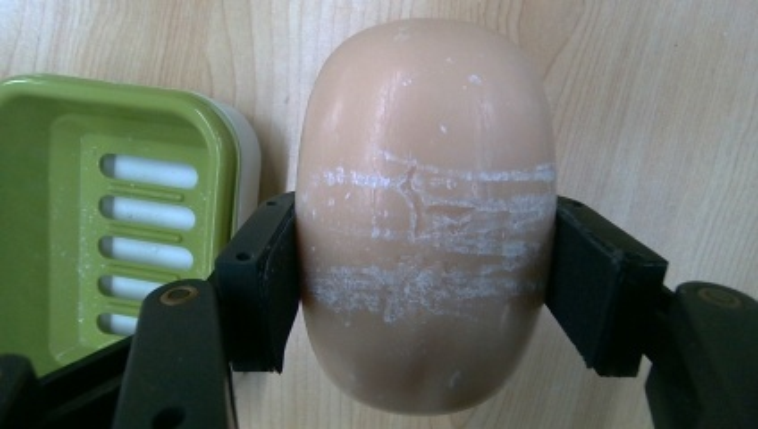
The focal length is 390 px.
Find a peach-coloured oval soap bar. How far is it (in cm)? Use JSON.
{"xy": [424, 204], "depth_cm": 6.9}
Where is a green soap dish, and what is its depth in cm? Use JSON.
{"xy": [129, 159], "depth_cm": 16.0}
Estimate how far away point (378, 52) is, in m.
0.072
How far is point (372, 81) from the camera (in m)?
0.070
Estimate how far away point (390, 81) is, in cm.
6.9
